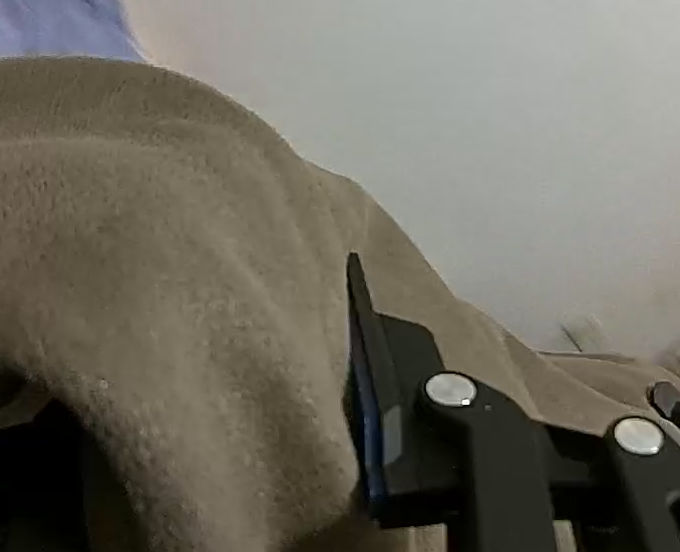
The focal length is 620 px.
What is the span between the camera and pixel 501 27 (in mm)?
1026

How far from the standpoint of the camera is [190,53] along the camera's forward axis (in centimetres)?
107.9

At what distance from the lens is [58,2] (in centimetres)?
67.6

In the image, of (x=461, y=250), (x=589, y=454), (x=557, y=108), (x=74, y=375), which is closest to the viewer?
(x=74, y=375)

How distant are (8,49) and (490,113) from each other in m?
0.869

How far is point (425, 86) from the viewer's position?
1110 mm

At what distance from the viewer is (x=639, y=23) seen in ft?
3.289

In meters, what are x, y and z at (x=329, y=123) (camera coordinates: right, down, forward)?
(-0.019, -0.294, 1.165)

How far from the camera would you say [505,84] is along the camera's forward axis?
1101mm

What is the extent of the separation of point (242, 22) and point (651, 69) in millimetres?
811

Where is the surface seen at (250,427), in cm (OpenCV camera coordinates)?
(-1.0, 1.8, 7.2)

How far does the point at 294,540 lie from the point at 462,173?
1200 mm

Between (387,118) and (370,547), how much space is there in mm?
1128

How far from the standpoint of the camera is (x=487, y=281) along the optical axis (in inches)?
55.41

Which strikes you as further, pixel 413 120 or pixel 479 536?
pixel 413 120

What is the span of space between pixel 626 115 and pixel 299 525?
125.2 centimetres

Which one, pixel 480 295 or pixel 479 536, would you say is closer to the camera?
pixel 479 536

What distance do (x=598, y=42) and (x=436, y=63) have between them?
0.322 m

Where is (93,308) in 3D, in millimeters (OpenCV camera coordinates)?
(-25, 4, 61)

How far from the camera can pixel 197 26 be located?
1.045 metres

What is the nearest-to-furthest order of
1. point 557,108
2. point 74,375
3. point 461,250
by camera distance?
point 74,375, point 557,108, point 461,250

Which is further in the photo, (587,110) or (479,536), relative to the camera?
(587,110)

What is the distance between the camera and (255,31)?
3.443 ft
